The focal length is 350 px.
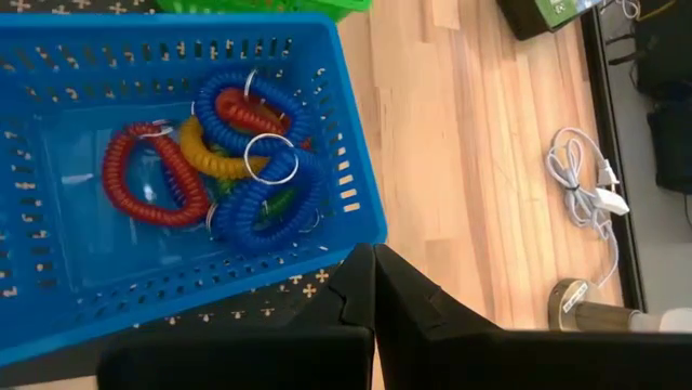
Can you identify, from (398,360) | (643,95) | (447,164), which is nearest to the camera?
(398,360)

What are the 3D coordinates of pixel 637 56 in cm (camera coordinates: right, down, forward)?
(173.3, -82.4, 204.6)

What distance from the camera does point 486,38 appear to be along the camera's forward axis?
0.478 meters

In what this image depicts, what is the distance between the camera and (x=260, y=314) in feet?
1.037

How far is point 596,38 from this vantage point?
54.5 cm

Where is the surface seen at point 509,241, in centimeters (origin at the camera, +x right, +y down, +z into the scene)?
(21.3, 5.6, 44.6)

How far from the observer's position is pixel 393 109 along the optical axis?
1.329 feet

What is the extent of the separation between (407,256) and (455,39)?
0.290 metres

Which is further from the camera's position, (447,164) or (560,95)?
(560,95)

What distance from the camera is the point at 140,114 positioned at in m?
0.273

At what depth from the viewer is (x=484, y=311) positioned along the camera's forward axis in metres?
0.418

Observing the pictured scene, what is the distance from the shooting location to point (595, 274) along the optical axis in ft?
1.638

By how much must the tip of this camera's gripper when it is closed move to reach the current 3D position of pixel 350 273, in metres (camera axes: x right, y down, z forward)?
(-0.009, -0.001, -0.028)

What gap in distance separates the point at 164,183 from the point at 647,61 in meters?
2.715

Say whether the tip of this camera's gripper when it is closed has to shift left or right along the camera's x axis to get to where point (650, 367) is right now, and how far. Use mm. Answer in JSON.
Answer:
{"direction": "right", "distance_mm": 19}

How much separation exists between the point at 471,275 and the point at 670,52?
2.417 metres

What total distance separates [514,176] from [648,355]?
18.73 inches

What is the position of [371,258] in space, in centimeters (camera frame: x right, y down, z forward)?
(0.7, 1.6, 9.3)

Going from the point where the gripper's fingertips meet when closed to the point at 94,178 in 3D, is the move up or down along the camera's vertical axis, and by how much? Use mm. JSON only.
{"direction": "up", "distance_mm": 33}

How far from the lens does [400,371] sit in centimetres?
7.1

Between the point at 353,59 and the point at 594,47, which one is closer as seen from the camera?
the point at 353,59

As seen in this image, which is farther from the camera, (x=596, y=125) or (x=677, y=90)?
(x=677, y=90)

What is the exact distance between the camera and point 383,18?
16.42 inches

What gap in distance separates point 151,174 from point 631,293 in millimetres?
642

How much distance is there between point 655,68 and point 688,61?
14.0 centimetres

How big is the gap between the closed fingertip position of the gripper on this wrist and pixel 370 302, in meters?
0.041

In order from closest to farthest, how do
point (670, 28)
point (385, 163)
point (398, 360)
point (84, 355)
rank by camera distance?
point (398, 360)
point (84, 355)
point (385, 163)
point (670, 28)
